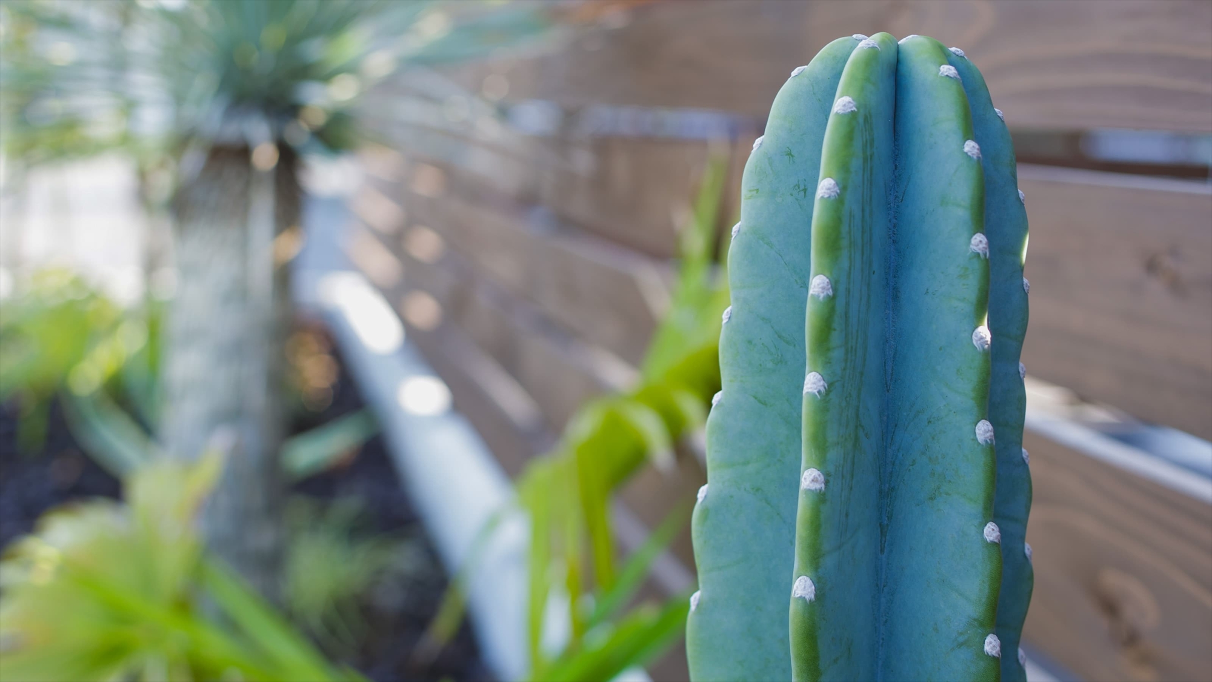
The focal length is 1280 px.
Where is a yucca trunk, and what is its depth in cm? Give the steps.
Pixel: (231, 347)
Edge pixels: (228, 147), (260, 591)
Size in the image = sqrt((260 - 228)^2 + (591 - 147)^2) = 445 px
Physical size ≈ 70.0 cm
Distance from the camera = focal length * physical size / size in the image = 1280 * 70.0 / 445 = 201.3 cm
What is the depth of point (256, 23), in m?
1.871
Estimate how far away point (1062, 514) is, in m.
1.412
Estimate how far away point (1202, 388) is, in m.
1.270
